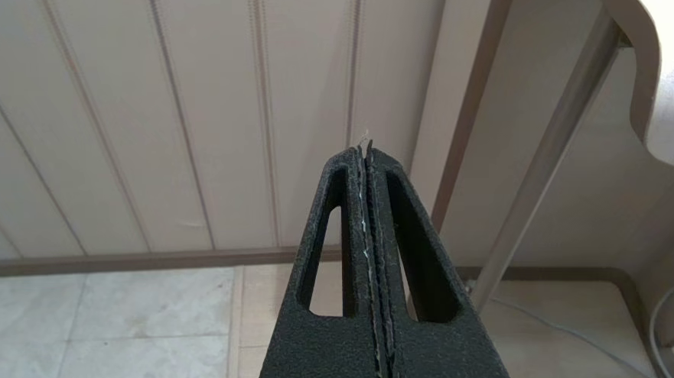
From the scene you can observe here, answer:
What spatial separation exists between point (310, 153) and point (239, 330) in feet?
1.18

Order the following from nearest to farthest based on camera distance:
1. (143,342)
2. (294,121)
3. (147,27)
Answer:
(147,27), (294,121), (143,342)

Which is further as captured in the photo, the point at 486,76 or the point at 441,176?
the point at 441,176

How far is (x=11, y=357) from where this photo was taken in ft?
2.85

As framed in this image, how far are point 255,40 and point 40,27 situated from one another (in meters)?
0.26

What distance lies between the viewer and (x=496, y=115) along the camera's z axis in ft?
2.27

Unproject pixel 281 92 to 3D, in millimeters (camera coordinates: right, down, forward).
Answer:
(-79, -136, 700)

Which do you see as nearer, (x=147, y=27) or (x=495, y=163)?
(x=147, y=27)

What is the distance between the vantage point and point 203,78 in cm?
67.1

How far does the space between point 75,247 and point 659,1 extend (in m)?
0.97

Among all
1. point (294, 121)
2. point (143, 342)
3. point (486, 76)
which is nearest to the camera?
point (486, 76)

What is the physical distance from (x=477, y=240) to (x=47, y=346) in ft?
2.64

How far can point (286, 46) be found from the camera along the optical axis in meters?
0.65

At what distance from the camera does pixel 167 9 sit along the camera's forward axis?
59.3 centimetres

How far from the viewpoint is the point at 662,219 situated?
0.87 metres

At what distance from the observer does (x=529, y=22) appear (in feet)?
2.02

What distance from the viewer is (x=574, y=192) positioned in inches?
32.78

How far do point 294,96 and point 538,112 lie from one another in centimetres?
33.6

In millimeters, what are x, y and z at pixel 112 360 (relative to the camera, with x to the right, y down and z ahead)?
(-397, 303, 863)

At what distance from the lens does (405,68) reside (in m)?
0.69

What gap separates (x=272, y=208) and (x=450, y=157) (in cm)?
39.6

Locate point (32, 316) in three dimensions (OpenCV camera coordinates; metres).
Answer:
(-0.576, 0.242, 0.918)
